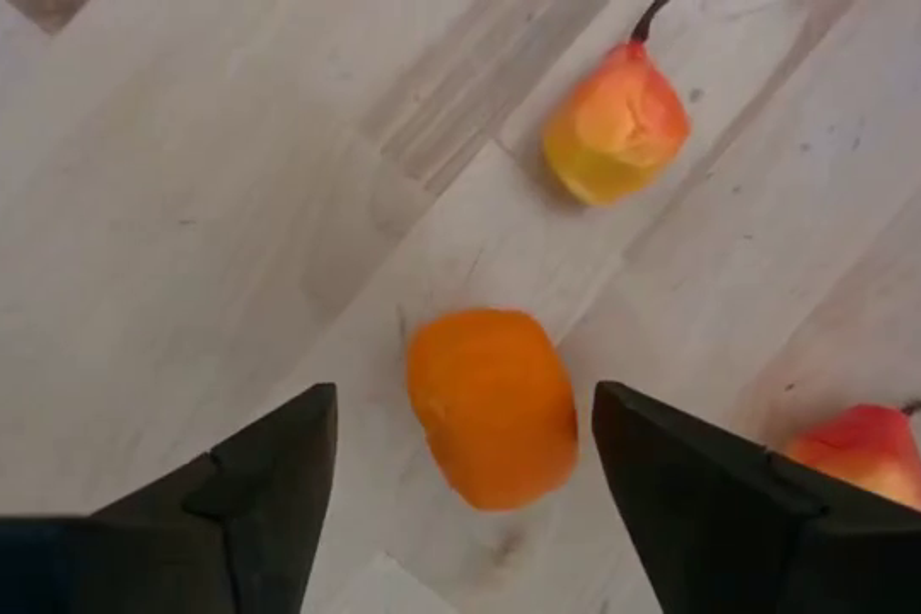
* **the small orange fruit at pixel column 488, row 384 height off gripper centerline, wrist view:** 5 millimeters up.
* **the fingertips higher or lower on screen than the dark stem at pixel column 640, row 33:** Lower.
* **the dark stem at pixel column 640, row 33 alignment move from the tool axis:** 47 millimeters to the right / 73 millimeters up.
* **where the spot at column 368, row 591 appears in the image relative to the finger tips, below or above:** Below.
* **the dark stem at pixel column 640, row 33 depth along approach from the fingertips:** 57 millimeters.
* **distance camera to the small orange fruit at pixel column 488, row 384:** 106 millimeters.
